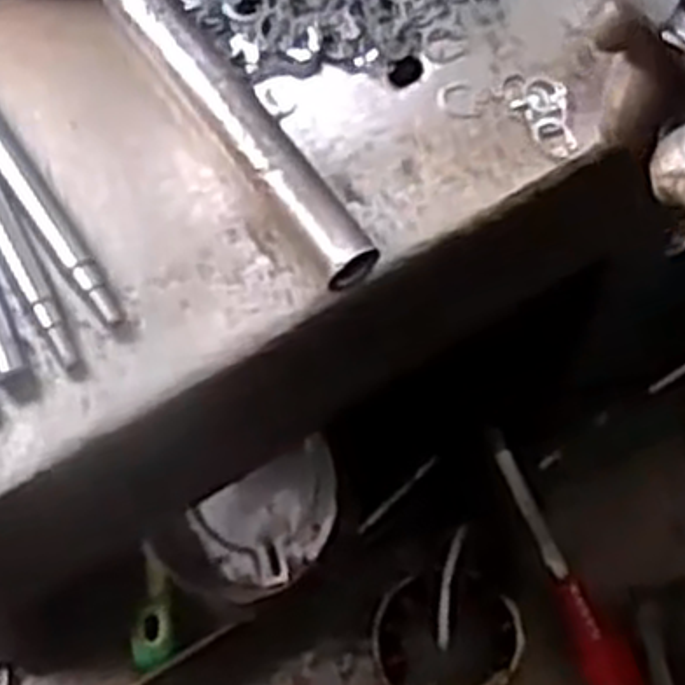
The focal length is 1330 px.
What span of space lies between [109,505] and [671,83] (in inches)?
19.80

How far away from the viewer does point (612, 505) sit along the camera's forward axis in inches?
34.18

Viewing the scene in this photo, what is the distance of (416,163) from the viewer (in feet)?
1.49

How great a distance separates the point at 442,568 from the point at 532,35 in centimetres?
41.8

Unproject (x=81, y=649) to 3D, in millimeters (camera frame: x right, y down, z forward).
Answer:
(-154, 179, 799)

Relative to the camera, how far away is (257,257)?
0.44m

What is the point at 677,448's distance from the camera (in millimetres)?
872

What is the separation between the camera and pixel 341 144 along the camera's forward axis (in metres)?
0.46

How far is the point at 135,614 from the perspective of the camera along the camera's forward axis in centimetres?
79.7

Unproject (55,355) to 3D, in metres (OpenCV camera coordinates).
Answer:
(-0.092, 0.004, 0.424)

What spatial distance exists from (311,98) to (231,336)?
0.09 metres

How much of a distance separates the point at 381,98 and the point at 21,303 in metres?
0.14

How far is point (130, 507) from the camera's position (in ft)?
2.60

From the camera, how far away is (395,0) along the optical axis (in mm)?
466

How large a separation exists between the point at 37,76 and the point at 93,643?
43.2 cm

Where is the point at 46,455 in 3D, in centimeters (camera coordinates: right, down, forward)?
(-9.2, 3.5, 41.6)

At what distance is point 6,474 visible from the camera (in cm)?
41.3
